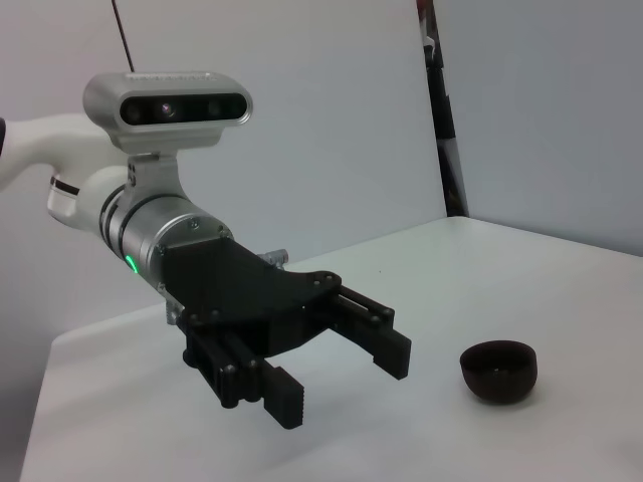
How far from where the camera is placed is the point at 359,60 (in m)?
0.850

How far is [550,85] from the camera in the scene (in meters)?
0.689

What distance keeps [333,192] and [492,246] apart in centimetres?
24.1

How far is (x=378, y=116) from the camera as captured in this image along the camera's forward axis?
87.8cm

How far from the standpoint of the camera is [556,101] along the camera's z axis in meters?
0.688

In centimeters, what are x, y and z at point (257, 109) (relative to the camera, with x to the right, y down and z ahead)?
(-9.4, -17.7, 81.1)

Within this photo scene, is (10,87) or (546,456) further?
(10,87)

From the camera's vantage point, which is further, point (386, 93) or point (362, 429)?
point (386, 93)

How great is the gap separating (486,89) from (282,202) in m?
0.310

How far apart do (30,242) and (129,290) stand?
12.9 centimetres

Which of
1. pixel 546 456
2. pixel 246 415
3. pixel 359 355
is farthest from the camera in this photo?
pixel 359 355

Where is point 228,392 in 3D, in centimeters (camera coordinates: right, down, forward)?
(-4.4, 6.6, 27.0)

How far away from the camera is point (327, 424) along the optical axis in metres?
0.442

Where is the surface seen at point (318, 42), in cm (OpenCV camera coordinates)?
(-1.3, -27.0, 82.4)

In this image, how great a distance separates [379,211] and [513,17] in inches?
12.73

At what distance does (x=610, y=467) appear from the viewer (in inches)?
13.46

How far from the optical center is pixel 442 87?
88.2 centimetres

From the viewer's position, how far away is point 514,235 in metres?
0.793

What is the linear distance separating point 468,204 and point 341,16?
0.329m

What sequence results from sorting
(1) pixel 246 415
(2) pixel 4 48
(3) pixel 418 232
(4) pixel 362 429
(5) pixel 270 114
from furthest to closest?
(3) pixel 418 232 → (5) pixel 270 114 → (2) pixel 4 48 → (1) pixel 246 415 → (4) pixel 362 429

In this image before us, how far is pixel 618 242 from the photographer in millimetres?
666

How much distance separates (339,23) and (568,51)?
31.4 centimetres

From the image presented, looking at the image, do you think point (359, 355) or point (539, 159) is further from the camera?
point (539, 159)
